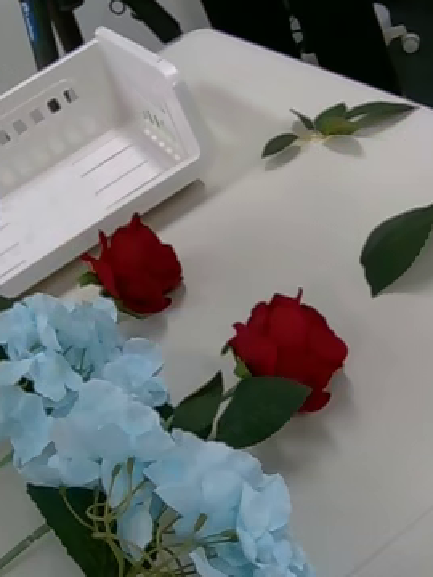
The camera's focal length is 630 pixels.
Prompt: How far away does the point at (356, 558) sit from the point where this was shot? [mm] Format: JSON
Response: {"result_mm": 334}

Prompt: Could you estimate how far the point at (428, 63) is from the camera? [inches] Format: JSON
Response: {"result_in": 82.8}

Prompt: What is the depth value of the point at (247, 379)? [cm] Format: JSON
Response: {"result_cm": 39.8}

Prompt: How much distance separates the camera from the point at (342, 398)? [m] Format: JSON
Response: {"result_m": 0.415}

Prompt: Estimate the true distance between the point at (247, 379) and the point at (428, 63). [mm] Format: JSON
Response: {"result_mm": 2013}

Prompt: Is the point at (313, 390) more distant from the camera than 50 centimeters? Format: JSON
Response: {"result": false}

